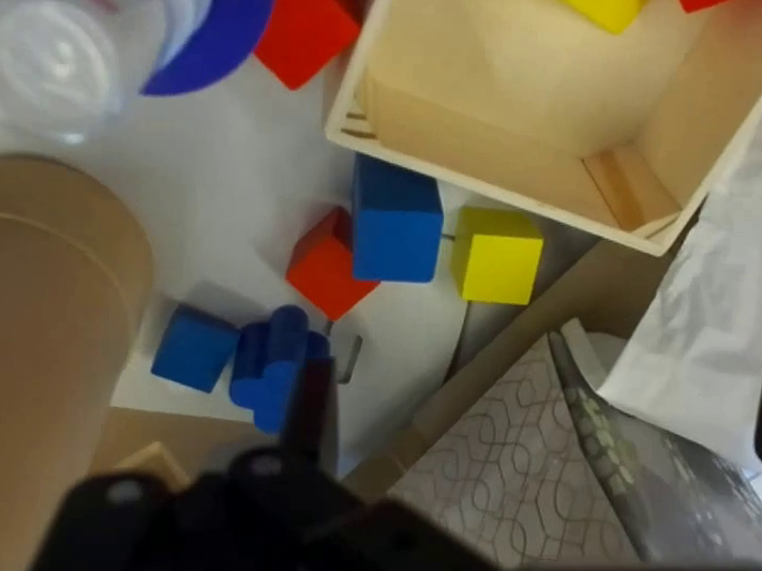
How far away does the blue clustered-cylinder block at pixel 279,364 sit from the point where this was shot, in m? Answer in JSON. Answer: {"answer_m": 0.333}
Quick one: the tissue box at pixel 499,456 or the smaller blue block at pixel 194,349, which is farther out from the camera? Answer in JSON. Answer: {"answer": "smaller blue block"}
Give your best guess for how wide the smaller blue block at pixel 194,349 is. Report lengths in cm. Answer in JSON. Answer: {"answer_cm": 3.2}
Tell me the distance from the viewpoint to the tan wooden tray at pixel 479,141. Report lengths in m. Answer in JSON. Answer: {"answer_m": 0.292}
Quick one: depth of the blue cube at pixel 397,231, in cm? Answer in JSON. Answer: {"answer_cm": 26.7}
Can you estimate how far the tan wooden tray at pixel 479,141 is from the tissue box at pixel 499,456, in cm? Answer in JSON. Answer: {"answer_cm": 12.1}
